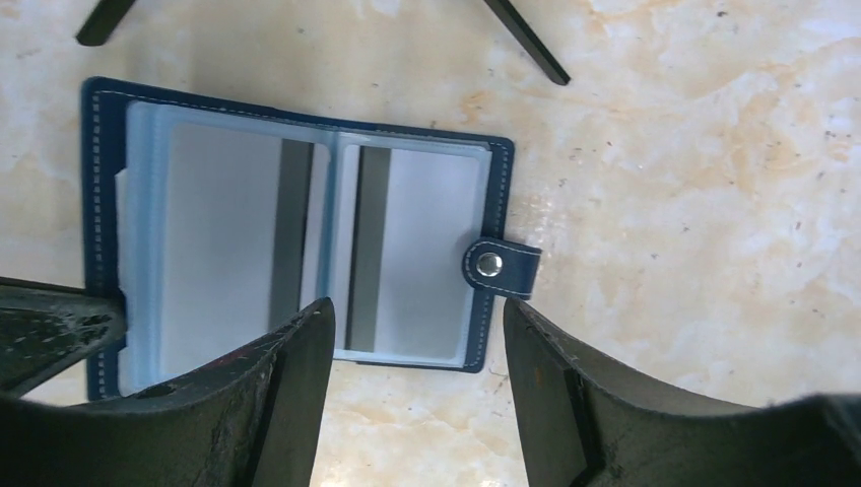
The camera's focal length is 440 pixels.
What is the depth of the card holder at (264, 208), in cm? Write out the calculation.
Actual span ≈ 14.4 cm
Edges: (84, 238), (502, 226)
Span in the image = √((502 − 84)² + (238 − 226)²) = 418 px
Depth = focal length × actual span ÷ span in the image = 440 × 14.4 ÷ 418 = 15.2 cm
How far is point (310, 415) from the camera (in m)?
0.116
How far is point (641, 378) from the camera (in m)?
0.083
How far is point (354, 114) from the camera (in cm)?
18.1
